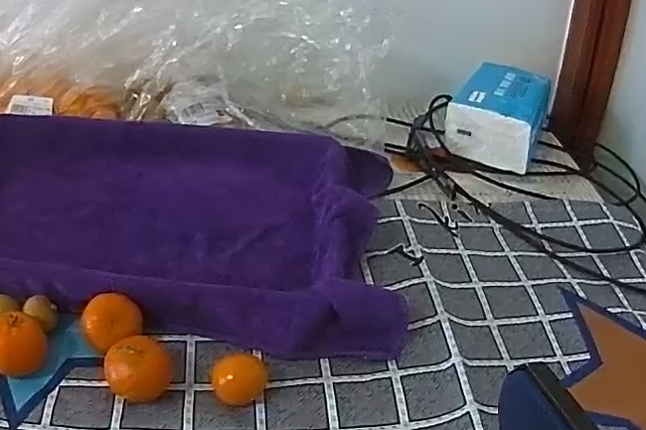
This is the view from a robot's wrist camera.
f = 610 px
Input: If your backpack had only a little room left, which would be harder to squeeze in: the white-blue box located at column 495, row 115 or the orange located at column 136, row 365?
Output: the white-blue box
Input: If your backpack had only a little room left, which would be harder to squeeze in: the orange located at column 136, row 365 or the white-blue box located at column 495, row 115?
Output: the white-blue box
